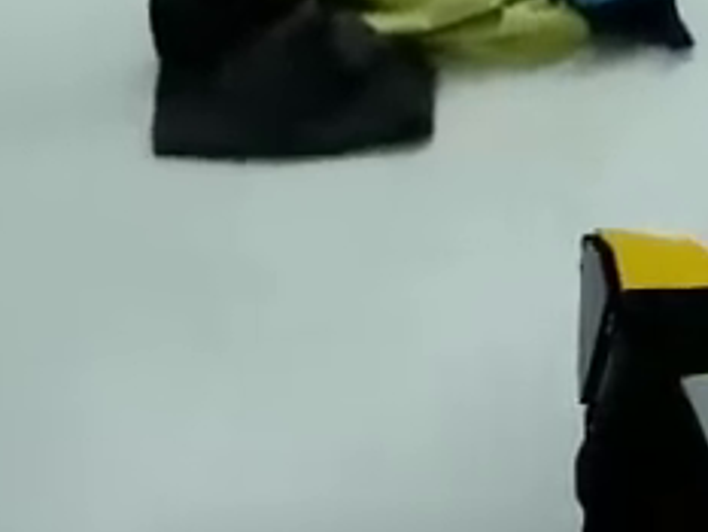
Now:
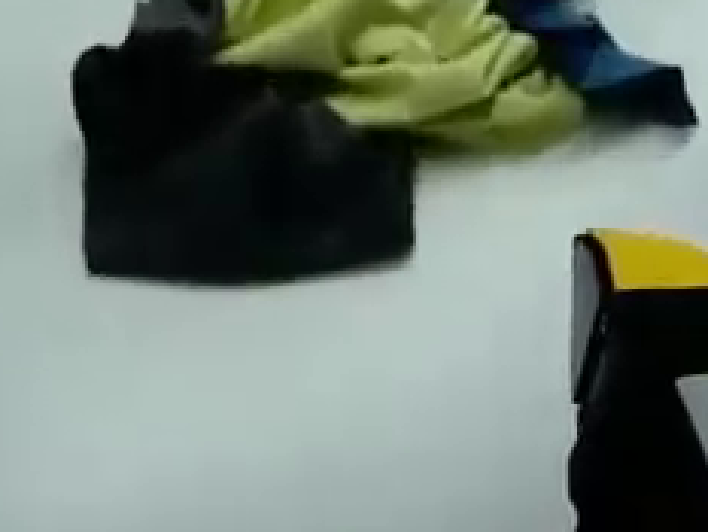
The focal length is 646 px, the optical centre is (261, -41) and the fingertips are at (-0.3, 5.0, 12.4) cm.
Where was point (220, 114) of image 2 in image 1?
[270, 22]
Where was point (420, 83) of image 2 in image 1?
out of view
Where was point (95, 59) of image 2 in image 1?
out of view
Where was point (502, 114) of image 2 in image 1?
[510, 25]
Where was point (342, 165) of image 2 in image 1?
[373, 68]
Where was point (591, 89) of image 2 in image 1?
[587, 6]
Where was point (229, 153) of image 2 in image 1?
[277, 52]
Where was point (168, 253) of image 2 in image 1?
[224, 137]
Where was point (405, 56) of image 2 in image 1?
out of view
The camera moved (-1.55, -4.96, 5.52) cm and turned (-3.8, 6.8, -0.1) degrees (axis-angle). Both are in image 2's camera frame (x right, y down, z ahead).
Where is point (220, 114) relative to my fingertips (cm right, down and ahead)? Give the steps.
Same point in image 1: (270, 22)
Lens distortion: small
Without the rotation = (270, 22) rotated by (3.8, -6.8, 0.1) degrees = (193, -21)
Parallax in y = -21 - 114 = -135 px
Pixels from centre = -21 - (-41) = 20 px
Depth = (focal length × move down - pixels from centre × move ahead) / parallax = (646 × (-4.96) - 20 × 5.52) / (-135) = (-3204.16 - 110.4) / (-135) = -3314.56 / (-135) = 24.6 cm
Right of the camera = (x - centre x) × depth / focal length = (220 - 261) × 24.6 / 646 = -1.6 cm
Down from the camera = (y - centre y) × depth / focal length = (114 - (-41)) × 24.6 / 646 = 5.9 cm
From the fingertips = (right, down, depth) - fingertips = (-1.6, 5.9, 24.6) - (-0.3, 5.0, 12.4) = (-1.3, 0.9, 12.2) cm
Between the fingers? no
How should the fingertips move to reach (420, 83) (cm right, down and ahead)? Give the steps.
Same point in image 1: out of view, so can't triangulate
Depth ≈ 24.1 cm
Right of the camera ≈ 6.2 cm
Down from the camera ≈ 4.8 cm
From the fingertips = (right, down, depth) - fingertips = (6.2, 4.8, 24.1) - (-0.3, 5.0, 12.4) = (6.5, -0.2, 11.7) cm
Between the fingers? no
